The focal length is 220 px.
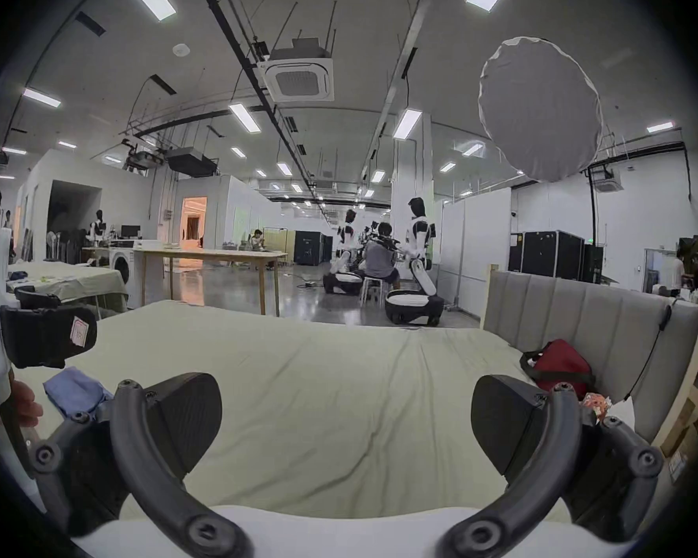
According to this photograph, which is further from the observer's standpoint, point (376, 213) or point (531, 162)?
point (376, 213)

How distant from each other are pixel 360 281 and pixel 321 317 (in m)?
1.39

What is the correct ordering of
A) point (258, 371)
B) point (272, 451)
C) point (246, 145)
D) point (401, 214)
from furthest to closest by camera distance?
point (246, 145)
point (401, 214)
point (258, 371)
point (272, 451)

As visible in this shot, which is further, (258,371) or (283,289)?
(283,289)

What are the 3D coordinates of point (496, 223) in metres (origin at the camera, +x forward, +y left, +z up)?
(2.425, -1.903, 0.701)

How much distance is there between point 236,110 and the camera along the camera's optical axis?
307.3 centimetres

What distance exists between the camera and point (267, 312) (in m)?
2.71

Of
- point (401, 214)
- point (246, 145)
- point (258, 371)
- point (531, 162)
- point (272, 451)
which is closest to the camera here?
point (272, 451)

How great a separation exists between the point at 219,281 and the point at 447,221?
5003 millimetres

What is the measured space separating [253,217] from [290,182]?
1964mm

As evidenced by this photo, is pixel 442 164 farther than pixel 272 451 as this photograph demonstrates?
Yes

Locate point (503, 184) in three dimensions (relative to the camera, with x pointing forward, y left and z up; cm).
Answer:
(692.1, -612.6, 366.7)

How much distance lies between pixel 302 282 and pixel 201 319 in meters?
4.05

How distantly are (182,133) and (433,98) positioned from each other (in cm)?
790.4

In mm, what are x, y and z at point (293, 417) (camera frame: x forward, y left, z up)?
(443, 127, -320)

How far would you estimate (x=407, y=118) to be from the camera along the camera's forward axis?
3.41m

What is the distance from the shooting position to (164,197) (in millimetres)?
5458

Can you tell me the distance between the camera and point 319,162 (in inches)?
319.88

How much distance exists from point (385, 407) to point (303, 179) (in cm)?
830.5

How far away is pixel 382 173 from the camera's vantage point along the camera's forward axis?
664.4 cm

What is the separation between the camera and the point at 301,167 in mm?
7076

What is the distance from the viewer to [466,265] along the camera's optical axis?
10.152ft

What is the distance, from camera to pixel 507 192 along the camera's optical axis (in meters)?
2.17
